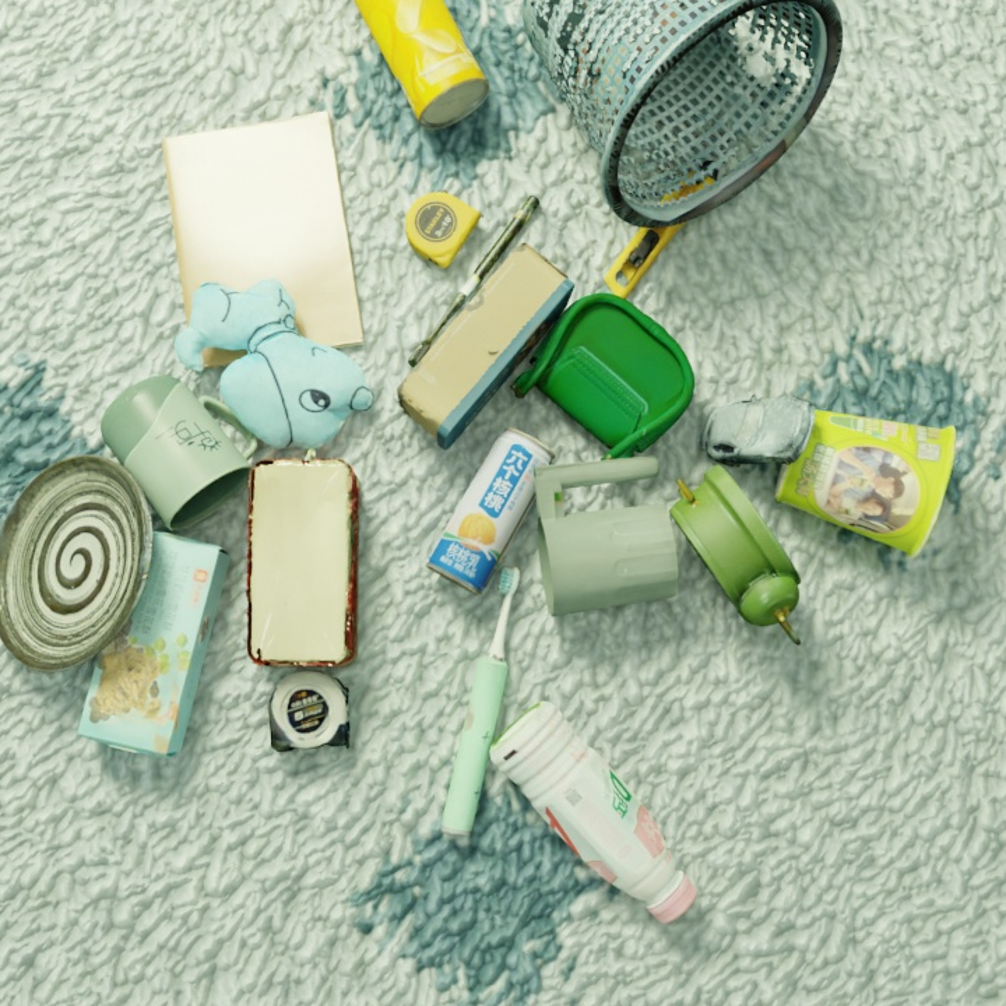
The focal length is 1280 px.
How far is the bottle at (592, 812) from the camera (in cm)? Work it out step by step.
Endpoints: (512, 723), (686, 910)
Physical size ≈ 20.5 cm
Apparent size = √((686 - 512)² + (910 - 723)²) = 255 px
Depth = focal length · physical size / apparent size = 1280 · 20.5 / 255 = 102.9 cm
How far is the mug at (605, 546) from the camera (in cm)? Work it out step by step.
Endpoints: (598, 460), (615, 605)
Physical size ≈ 11.9 cm
Apparent size = √((615 - 598)² + (605 - 460)²) = 146 px
Depth = focal length · physical size / apparent size = 1280 · 11.9 / 146 = 104.3 cm
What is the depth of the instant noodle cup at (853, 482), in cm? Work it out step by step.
Endpoints: (783, 467), (932, 529)
Physical size ≈ 13.3 cm
Apparent size = √((932 - 783)² + (529 - 467)²) = 161 px
Depth = focal length · physical size / apparent size = 1280 · 13.3 / 161 = 105.7 cm
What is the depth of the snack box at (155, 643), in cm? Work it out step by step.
Endpoints: (186, 537), (126, 751)
Physical size ≈ 18.0 cm
Apparent size = √((186 - 126)² + (751 - 537)²) = 222 px
Depth = focal length · physical size / apparent size = 1280 · 18.0 / 222 = 103.8 cm
